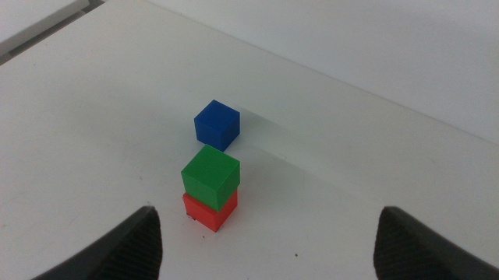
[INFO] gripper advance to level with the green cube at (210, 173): 0.26 m
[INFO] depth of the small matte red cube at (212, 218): 0.44 m
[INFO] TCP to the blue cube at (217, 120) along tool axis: 0.40 m
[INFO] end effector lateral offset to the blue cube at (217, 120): 0.05 m to the left
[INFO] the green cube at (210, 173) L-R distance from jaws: 0.05 m to the left
